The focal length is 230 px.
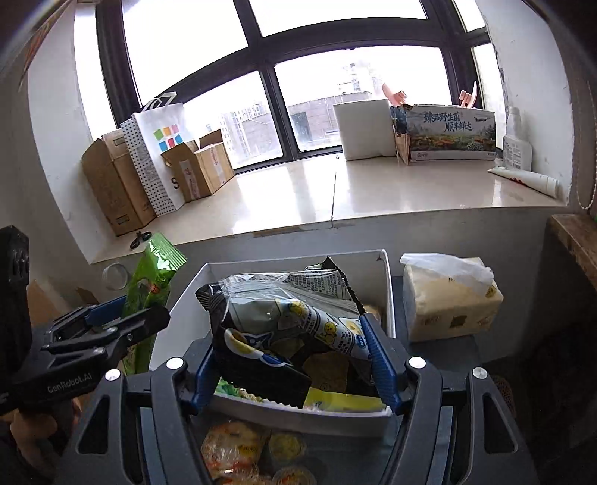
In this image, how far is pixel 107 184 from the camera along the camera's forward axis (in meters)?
0.61

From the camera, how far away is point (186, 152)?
0.64m

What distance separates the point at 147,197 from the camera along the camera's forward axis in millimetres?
704

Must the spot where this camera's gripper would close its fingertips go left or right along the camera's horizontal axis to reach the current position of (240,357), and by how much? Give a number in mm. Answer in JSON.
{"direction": "left", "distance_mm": 23}

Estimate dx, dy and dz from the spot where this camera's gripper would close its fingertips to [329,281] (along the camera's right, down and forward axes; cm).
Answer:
(1.9, -2.3, 0.1)

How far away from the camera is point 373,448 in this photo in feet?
0.60

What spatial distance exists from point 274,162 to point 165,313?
829 mm

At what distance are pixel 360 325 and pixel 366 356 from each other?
0.02 metres

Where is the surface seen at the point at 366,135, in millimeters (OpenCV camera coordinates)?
(211, -356, 573)

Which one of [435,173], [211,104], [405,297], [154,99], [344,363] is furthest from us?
[211,104]

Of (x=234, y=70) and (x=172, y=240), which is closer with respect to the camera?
(x=172, y=240)

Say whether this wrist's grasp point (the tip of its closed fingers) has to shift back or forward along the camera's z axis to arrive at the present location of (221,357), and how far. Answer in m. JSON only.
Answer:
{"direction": "back", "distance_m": 0.044}

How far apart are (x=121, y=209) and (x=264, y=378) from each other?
90.0 centimetres

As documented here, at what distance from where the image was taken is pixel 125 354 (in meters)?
0.10

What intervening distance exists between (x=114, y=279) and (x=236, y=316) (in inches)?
26.97

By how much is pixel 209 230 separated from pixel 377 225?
1.109 ft

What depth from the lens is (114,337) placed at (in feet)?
0.34

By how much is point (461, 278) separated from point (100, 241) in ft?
3.62

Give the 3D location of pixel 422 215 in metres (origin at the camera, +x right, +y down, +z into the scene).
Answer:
(0.202, -0.068, 0.318)

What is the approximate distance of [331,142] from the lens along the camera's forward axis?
0.81m

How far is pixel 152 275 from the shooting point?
0.14 meters

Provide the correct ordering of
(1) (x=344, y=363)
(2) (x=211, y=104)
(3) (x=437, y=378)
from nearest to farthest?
(3) (x=437, y=378) → (1) (x=344, y=363) → (2) (x=211, y=104)

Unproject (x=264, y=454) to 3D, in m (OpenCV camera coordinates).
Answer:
(-0.037, 0.243, 0.206)

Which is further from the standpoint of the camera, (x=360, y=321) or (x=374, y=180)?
(x=374, y=180)

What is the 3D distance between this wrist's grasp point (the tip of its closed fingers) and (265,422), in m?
0.18

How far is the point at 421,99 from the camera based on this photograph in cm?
60.7

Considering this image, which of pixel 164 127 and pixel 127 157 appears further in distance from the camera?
pixel 164 127
